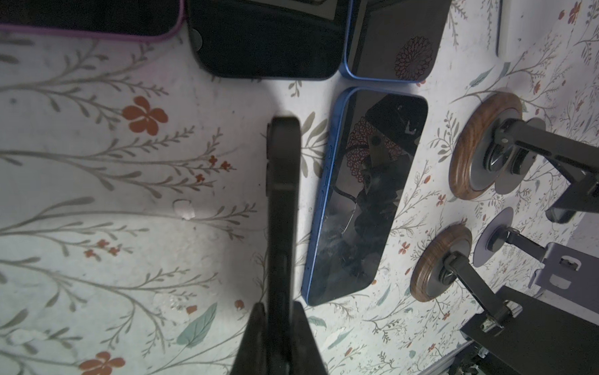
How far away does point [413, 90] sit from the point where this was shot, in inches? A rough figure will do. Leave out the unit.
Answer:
6
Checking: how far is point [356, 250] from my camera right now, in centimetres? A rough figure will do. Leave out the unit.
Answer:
17
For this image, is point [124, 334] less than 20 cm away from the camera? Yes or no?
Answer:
yes
